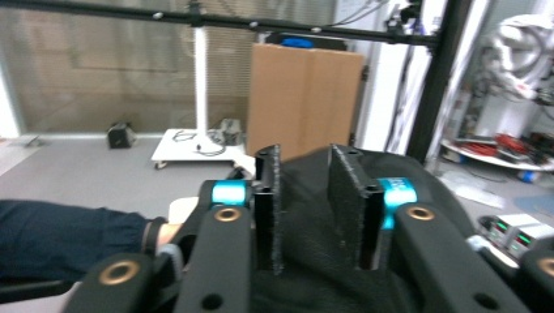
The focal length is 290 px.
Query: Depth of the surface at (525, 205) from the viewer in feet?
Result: 6.3 ft
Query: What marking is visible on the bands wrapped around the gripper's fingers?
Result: Light lettering
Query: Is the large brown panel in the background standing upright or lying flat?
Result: The large brown panel is standing upright.
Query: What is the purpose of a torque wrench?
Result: A torque wrench is used to tighten a fastener to a specified torque.
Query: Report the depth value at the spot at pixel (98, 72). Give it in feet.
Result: 6.4 ft
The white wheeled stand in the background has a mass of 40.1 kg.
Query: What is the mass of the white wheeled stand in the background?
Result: The white wheeled stand has a mass of 40.1 kg.
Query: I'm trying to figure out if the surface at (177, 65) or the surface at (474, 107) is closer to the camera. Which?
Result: the surface at (177, 65)
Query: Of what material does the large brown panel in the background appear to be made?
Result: It appears to be made of cardboard.
